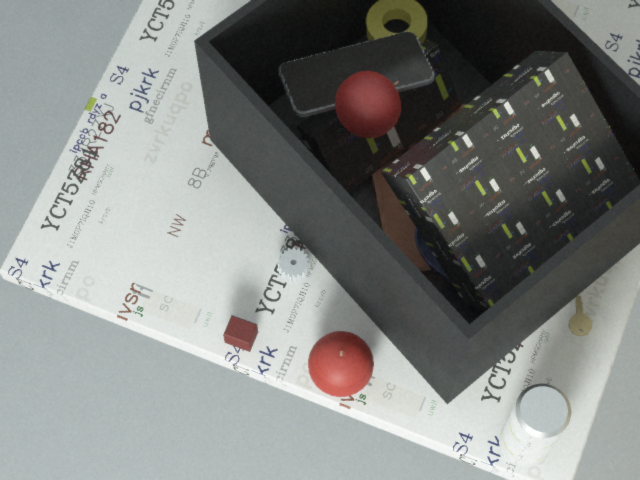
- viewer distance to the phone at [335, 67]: 1.45 m
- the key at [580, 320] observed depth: 1.47 m
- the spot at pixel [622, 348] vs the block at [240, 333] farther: The spot at pixel [622, 348]
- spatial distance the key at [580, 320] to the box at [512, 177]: 0.23 m
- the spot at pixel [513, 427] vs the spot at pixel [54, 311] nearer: The spot at pixel [513, 427]
